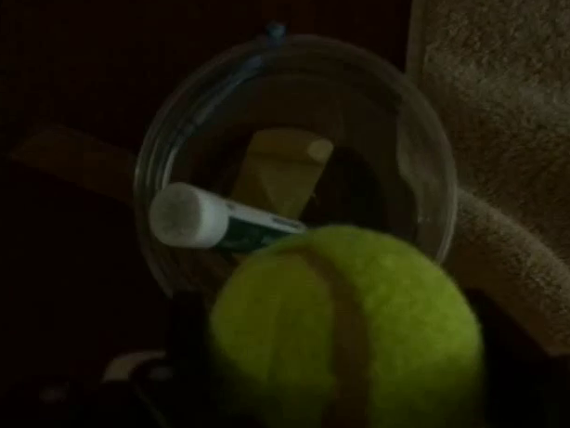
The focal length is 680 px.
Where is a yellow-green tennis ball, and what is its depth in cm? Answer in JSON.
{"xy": [344, 328], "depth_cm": 13.0}
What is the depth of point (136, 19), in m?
0.310
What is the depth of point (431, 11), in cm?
29.9
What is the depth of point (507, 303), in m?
0.289
